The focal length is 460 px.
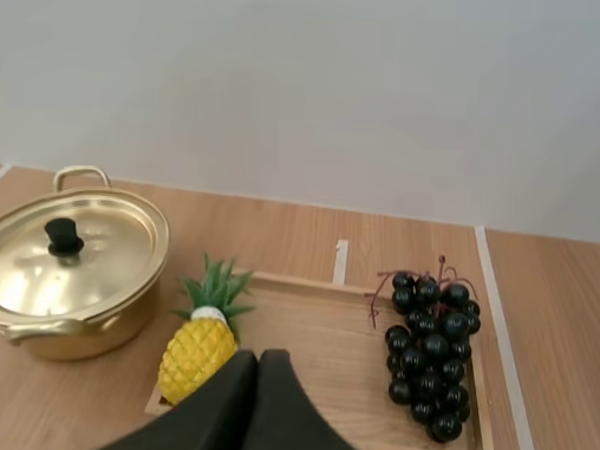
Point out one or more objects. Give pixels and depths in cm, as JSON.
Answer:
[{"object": "shallow wooden tray", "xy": [321, 336], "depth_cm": 41.7}]

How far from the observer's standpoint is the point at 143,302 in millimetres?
392

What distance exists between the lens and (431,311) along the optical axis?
398mm

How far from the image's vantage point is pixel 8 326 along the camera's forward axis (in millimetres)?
319

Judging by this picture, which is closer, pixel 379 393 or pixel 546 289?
pixel 379 393

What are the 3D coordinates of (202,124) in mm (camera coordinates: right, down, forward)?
(-111, -114, 530)

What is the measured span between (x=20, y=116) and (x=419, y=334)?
0.525m

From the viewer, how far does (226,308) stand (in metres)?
0.379

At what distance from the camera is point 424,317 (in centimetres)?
37.6

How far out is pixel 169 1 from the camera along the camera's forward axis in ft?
1.468

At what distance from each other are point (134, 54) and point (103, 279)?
0.250m

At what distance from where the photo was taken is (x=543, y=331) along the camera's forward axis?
441mm

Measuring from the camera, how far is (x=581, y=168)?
49.0cm

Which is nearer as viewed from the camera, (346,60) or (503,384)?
(503,384)

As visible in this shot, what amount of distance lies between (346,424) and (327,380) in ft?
0.134

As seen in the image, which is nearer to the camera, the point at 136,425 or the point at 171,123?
the point at 136,425

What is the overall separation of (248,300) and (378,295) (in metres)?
0.126

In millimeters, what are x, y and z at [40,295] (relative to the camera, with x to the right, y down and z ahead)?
(-203, 56, 359)
